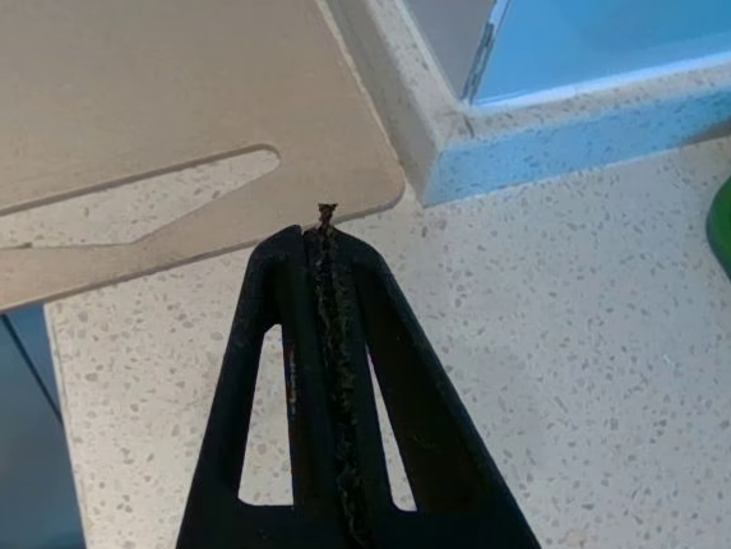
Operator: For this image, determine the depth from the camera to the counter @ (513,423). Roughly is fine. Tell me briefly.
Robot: About 326mm.
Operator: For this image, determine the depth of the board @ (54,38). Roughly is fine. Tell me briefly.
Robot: About 386mm.
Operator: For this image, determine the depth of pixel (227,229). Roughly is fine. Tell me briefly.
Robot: About 349mm.
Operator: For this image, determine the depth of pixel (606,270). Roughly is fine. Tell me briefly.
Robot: About 368mm.
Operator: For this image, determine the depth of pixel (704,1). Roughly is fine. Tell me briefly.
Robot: About 337mm.
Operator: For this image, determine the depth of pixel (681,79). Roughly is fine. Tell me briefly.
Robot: About 369mm.
